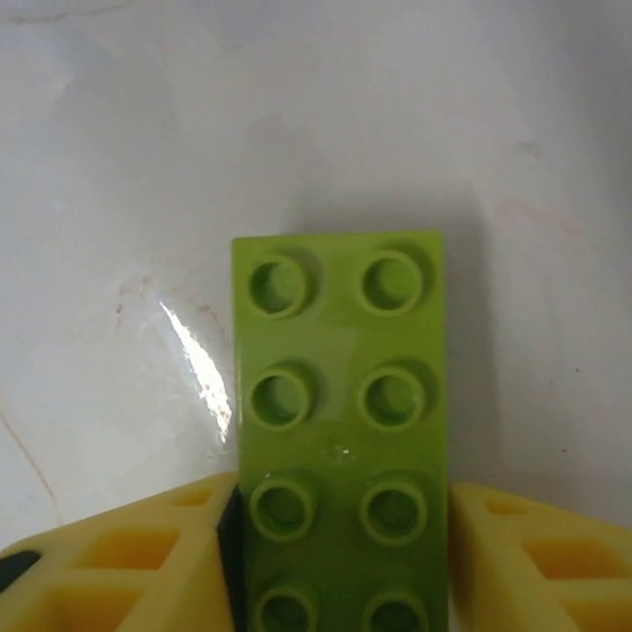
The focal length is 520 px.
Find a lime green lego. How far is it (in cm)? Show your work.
Pixel: (340, 312)
Endpoints: (239, 436), (445, 431)
Size in pixels = √((445 - 239)² + (436 - 431)²) = 206 px
Real size ≈ 3.1 cm
Depth = focal length × real size / size in pixels = 520 × 3.1 / 206 = 7.8 cm
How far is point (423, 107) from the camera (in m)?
0.09
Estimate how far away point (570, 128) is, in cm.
8.7
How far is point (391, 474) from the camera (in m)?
0.08
